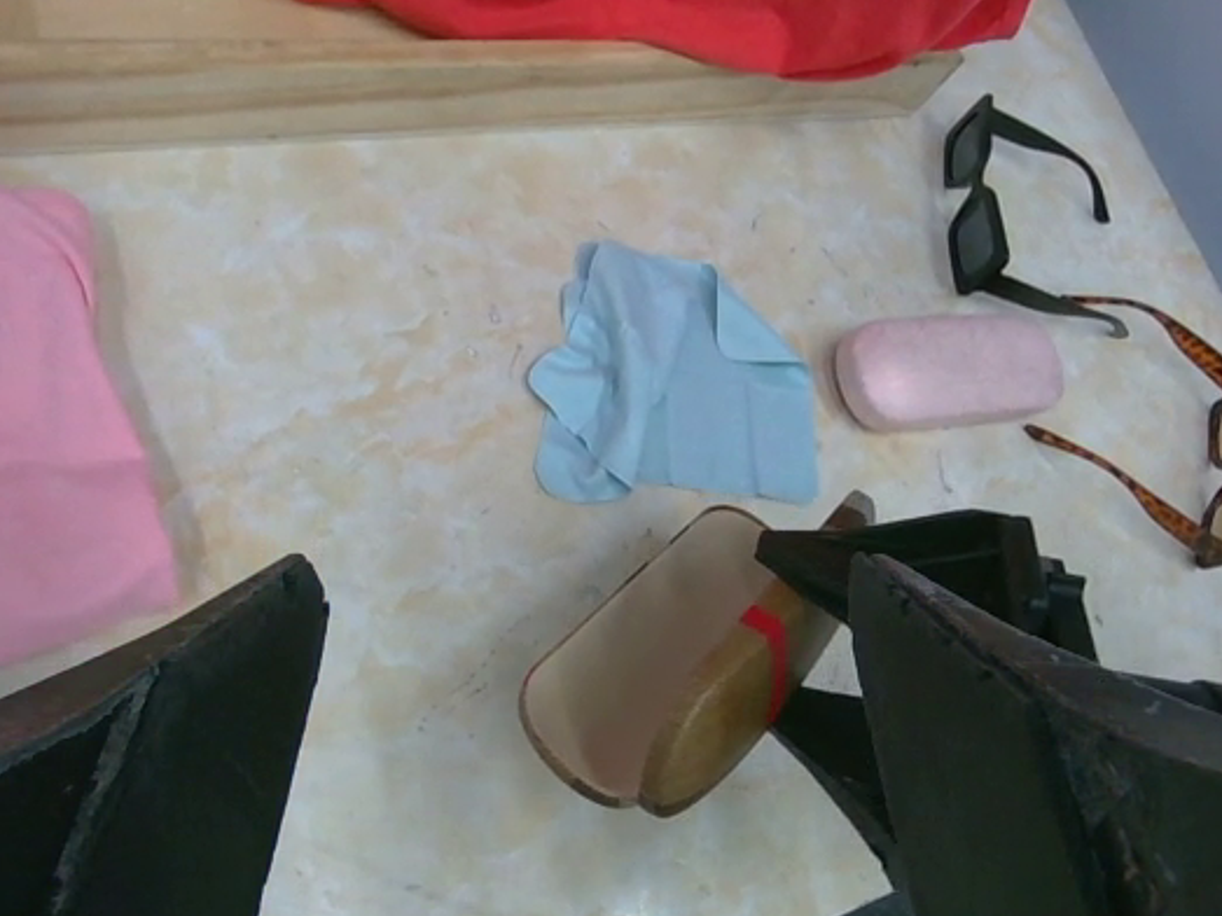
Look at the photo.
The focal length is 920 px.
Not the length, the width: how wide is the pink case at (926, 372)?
Best guess: 63 mm.

